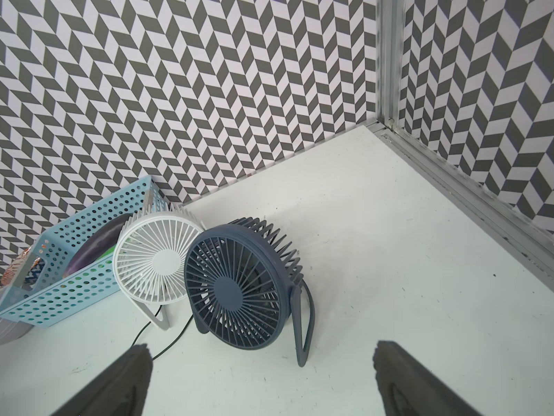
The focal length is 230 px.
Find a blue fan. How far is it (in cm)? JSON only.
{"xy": [237, 284], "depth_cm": 23.1}
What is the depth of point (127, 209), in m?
0.553
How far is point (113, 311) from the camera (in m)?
0.407
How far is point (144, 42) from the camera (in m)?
0.383
